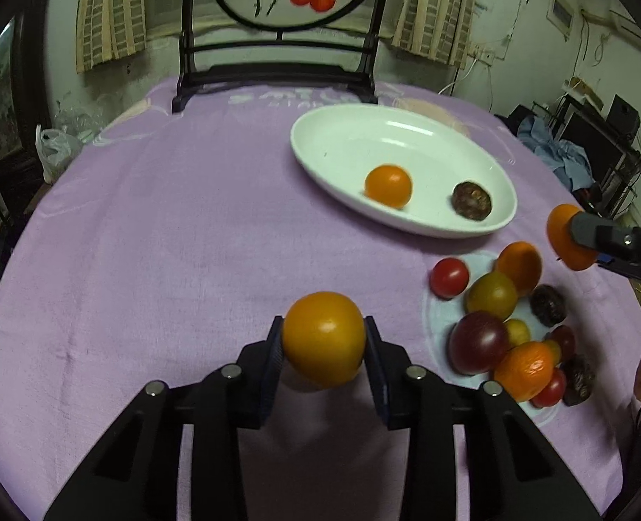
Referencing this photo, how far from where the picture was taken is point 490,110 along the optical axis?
102.9cm

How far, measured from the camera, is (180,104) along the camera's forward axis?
332 millimetres

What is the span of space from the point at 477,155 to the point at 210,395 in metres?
0.37

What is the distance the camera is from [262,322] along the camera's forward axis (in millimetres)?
146

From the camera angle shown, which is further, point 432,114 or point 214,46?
point 432,114

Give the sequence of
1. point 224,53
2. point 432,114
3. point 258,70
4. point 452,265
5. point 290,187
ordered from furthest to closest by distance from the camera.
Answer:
point 224,53
point 432,114
point 258,70
point 290,187
point 452,265

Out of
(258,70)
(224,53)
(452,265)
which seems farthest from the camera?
(224,53)

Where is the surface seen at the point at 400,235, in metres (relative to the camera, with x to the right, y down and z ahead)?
(0.065, -0.020, 0.205)

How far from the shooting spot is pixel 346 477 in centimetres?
9.7

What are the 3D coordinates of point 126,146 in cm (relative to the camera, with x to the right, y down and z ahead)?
(-24.5, -14.2, 23.8)

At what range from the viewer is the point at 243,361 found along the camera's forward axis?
86mm

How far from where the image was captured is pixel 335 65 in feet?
1.29

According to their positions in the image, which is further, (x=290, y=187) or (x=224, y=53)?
(x=224, y=53)

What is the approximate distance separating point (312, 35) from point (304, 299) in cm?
111.2

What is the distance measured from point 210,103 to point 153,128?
0.379ft

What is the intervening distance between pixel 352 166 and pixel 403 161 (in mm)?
71

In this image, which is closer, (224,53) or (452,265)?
(452,265)

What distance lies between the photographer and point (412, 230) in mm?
185

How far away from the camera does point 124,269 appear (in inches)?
5.79

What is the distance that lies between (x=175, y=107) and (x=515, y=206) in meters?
0.50

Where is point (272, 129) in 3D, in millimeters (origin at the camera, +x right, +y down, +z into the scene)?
(-60, -161, 290)

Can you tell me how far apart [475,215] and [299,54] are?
3.334 feet

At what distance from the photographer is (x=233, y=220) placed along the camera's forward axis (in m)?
0.19
